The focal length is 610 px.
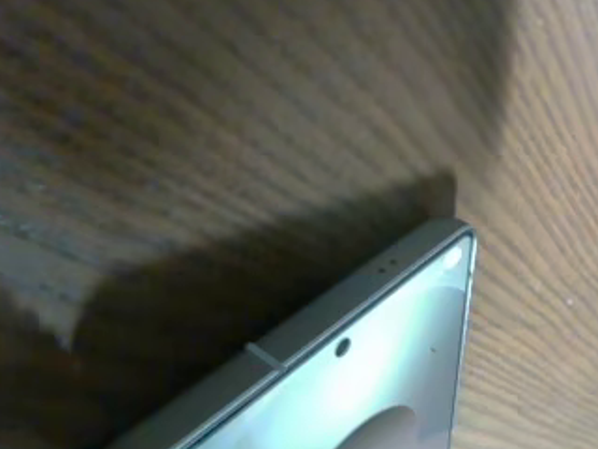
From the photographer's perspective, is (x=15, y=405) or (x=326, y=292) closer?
(x=15, y=405)

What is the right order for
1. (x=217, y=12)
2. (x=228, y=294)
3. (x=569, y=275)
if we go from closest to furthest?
(x=217, y=12) → (x=228, y=294) → (x=569, y=275)

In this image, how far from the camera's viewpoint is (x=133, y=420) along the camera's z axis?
10.0 cm

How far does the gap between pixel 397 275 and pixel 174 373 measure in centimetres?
4.2

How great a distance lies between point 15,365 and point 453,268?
7.7 cm

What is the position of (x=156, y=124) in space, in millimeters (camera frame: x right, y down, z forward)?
(-18, -13, 82)

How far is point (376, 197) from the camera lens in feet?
0.37

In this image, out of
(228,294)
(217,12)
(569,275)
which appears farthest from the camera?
(569,275)

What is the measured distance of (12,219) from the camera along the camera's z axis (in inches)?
3.03

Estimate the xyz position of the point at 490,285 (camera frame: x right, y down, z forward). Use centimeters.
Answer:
(4.9, 1.6, 15.1)

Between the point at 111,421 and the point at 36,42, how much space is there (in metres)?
0.06

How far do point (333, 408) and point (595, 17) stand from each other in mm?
101

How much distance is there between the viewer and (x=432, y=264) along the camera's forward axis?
11.5 centimetres

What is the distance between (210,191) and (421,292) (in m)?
0.05

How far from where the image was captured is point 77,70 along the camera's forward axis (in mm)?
74

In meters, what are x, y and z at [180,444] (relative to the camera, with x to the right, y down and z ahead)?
(-0.015, 0.029, 0.083)

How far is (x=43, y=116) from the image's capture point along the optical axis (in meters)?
0.07

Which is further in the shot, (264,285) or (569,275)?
(569,275)

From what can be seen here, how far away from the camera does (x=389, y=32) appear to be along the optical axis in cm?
9.7

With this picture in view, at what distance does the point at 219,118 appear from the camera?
0.284 feet

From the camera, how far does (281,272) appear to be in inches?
4.15

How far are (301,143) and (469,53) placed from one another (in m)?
0.04

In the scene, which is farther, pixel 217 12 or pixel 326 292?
pixel 326 292
